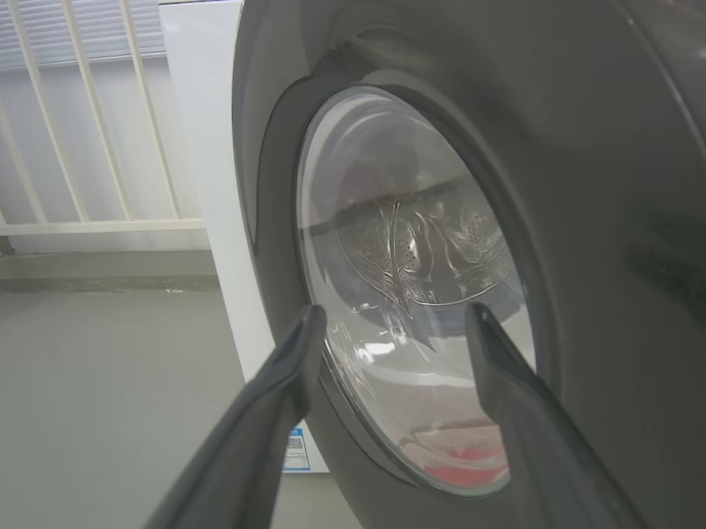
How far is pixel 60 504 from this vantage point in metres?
0.592

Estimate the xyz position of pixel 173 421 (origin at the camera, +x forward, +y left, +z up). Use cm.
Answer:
(74.6, 36.4, -32.0)

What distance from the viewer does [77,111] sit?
4.056 ft

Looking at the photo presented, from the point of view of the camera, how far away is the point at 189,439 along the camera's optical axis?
696 millimetres

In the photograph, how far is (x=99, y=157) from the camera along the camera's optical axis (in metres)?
1.304

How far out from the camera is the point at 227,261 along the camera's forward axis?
0.471 metres

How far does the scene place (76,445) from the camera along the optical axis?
701mm

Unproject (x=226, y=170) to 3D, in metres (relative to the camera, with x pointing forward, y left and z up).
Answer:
(0.410, 0.136, 0.103)

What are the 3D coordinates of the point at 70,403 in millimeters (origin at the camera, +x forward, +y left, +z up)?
(801, 608, -301)

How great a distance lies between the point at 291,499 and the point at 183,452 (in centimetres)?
22.9

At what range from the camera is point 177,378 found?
0.860 metres

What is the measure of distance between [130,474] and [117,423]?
0.142m

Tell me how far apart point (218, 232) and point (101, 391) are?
0.638 metres

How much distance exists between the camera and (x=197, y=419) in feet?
2.456

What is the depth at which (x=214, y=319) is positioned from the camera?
3.596ft
